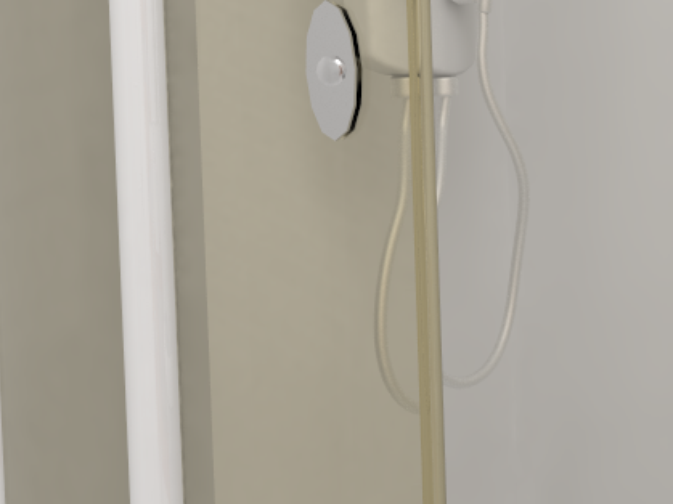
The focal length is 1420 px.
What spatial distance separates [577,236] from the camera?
1985 mm

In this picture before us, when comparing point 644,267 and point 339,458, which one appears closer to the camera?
point 339,458

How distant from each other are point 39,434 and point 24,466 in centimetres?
5

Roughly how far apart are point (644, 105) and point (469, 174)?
27 centimetres

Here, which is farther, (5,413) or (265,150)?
(5,413)

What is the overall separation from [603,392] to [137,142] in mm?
995

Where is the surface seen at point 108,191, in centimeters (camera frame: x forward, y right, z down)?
(126, -20, -5)

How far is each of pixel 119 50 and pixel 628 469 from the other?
107 centimetres

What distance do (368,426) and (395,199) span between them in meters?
0.18

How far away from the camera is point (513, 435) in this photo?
2.10m

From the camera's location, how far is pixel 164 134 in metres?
1.20

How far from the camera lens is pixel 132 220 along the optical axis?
47.6 inches

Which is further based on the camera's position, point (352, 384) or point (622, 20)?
point (622, 20)

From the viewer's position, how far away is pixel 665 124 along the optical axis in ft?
6.11

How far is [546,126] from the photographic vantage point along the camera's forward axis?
200 centimetres

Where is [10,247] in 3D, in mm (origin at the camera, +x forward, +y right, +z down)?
(1404, -314, -5)

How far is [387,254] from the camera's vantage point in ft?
3.70

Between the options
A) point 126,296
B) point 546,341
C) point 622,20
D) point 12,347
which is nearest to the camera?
point 126,296

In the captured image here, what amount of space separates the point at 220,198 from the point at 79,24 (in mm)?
221

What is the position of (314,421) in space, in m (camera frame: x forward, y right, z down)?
(1.16, -0.02, 0.14)

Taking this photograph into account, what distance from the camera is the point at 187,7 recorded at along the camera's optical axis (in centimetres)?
118

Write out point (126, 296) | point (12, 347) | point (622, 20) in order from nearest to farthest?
point (126, 296), point (12, 347), point (622, 20)

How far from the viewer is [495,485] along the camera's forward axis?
2.08 meters
